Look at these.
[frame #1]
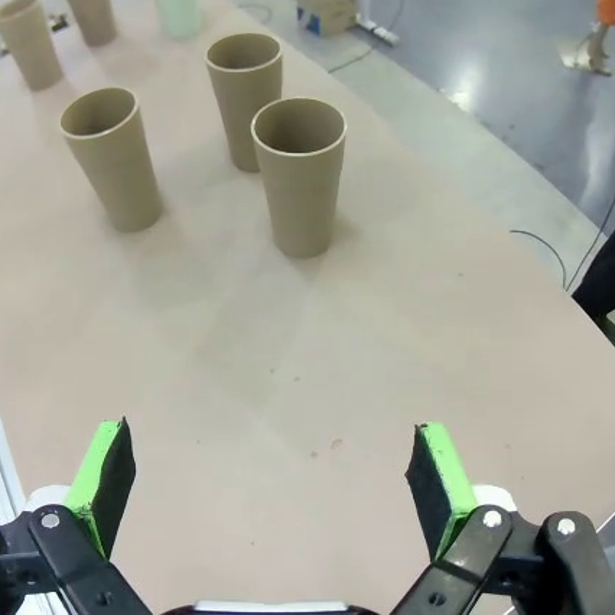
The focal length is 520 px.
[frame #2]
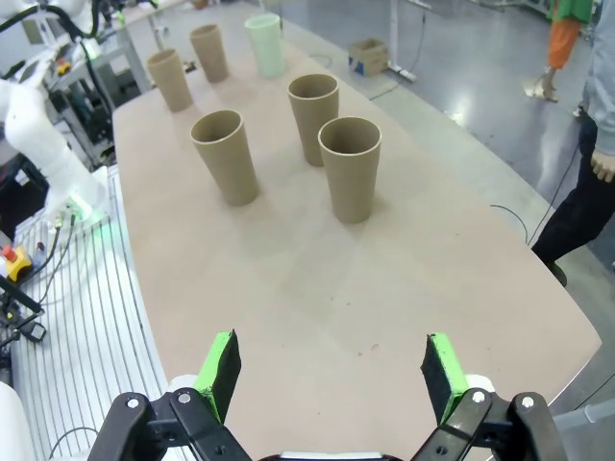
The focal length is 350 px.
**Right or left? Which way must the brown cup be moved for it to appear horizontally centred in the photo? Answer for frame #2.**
right

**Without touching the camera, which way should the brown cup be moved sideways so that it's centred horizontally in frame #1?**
right

